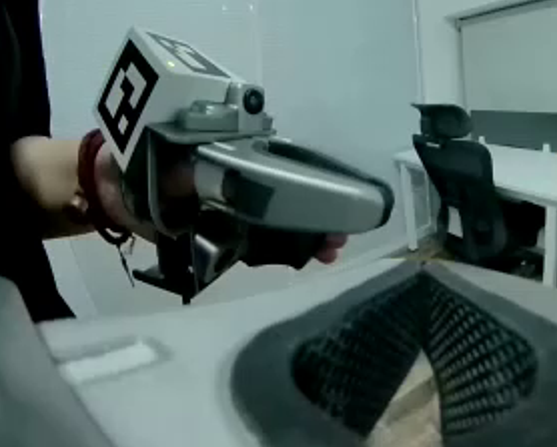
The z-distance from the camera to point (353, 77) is 71 in.
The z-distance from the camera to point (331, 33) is 66 in.
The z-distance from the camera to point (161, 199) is 7 in.
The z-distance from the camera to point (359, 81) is 72 in.
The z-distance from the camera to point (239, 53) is 65 in.
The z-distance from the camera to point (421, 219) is 91 in.
